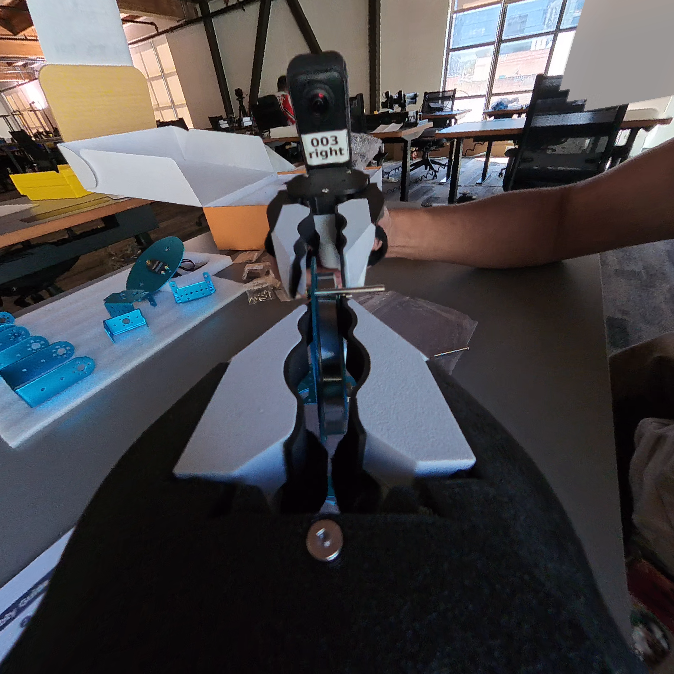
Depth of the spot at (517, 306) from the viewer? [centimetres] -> That's 37.0 centimetres.
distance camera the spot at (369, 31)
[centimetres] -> Somewhere near 465.6 centimetres.
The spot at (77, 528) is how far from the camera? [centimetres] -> 5.4 centimetres.
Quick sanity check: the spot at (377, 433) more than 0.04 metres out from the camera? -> yes
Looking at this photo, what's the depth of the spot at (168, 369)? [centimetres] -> Estimated at 33.1 centimetres.
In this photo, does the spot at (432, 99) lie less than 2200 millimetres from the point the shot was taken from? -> no
